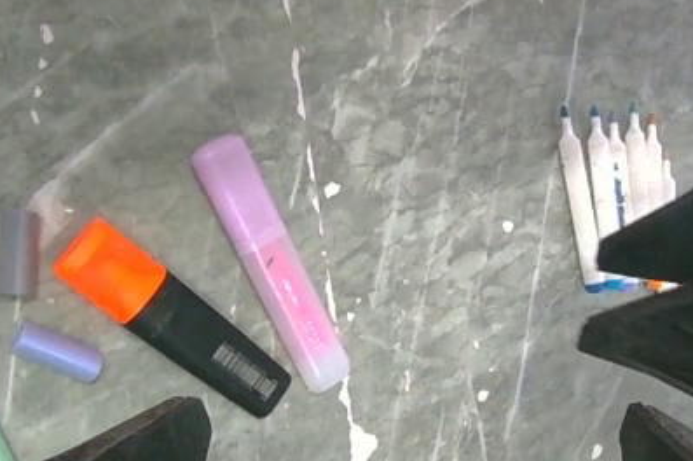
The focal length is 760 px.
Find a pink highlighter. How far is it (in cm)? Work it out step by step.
Position in the image: (226, 168)
Edge pixels: (212, 141), (333, 385)
Apparent size = √((333 − 212)² + (385 − 141)²) = 272 px
Actual size ≈ 11.7 cm
Distance = focal length × actual size ÷ apparent size = 760 × 11.7 ÷ 272 = 32.7 cm
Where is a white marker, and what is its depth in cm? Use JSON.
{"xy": [571, 151], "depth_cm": 44.0}
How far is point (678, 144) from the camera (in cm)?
51.3
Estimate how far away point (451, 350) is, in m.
0.40
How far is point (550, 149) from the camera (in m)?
0.44
